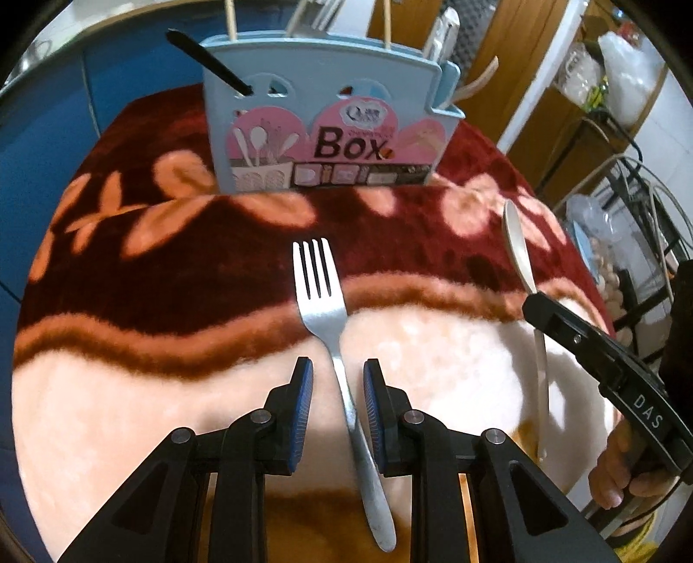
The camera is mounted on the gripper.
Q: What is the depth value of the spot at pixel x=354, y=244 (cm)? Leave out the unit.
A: 16.5
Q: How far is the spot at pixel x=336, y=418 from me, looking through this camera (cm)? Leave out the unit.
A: 11.6
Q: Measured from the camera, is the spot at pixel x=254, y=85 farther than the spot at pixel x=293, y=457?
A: Yep.
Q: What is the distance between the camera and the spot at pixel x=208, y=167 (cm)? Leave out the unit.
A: 19.4
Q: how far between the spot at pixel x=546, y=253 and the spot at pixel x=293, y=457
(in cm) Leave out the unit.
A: 27.8
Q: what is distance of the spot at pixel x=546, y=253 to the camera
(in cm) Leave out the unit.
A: 20.9
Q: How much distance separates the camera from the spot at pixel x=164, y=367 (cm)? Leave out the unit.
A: 11.0
